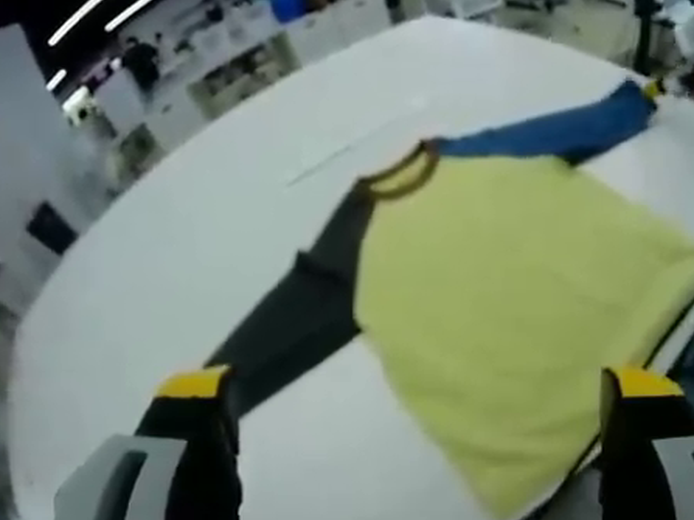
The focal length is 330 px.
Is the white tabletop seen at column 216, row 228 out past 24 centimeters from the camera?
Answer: yes
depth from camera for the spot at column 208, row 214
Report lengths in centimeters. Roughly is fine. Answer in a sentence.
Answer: In camera coordinates, the spot at column 208, row 214 has a depth of 62 centimeters.
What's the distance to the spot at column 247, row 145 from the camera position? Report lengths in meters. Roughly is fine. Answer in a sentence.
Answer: The spot at column 247, row 145 appears at a camera distance of 0.74 meters.
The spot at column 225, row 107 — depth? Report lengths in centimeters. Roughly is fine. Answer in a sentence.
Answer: In camera coordinates, the spot at column 225, row 107 has a depth of 331 centimeters.
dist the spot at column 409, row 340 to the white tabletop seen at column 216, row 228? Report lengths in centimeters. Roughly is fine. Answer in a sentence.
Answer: The 3D distance between the spot at column 409, row 340 and the white tabletop seen at column 216, row 228 comes to 42 centimeters.
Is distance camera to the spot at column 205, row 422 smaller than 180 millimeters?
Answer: yes
